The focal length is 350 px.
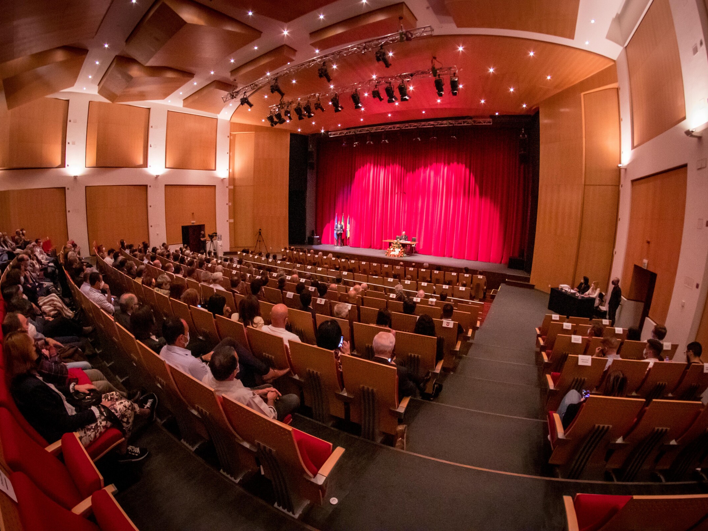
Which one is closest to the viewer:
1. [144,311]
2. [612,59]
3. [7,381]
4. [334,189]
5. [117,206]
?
[7,381]

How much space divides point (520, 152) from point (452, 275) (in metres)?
6.10

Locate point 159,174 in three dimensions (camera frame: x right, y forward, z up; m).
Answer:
(-8.04, 14.34, 3.77)

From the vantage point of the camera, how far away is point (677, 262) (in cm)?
549

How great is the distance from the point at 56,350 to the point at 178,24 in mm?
6292

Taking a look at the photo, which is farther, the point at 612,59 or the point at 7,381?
the point at 612,59

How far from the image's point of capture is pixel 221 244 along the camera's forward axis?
16.1m

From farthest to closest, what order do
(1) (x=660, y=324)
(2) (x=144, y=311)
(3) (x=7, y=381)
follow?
1. (1) (x=660, y=324)
2. (2) (x=144, y=311)
3. (3) (x=7, y=381)

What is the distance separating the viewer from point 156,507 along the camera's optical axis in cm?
213

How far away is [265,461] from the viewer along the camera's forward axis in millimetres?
2055

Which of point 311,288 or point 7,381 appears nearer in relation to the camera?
point 7,381

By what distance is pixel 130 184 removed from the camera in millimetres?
13829

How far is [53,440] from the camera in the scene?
2.17 metres

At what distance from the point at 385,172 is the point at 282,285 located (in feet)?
39.4

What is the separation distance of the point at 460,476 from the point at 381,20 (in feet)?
24.5

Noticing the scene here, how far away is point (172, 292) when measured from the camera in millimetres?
5044

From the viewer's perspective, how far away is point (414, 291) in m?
7.62

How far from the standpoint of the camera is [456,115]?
13.0 meters

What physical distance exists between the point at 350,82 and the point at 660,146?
298 inches

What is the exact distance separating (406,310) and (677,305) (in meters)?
4.18

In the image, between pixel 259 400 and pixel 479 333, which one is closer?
pixel 259 400

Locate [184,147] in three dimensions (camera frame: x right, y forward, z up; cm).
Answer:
(-723, 1477, 502)

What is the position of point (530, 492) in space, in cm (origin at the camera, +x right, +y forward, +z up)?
(123, 242, -158)
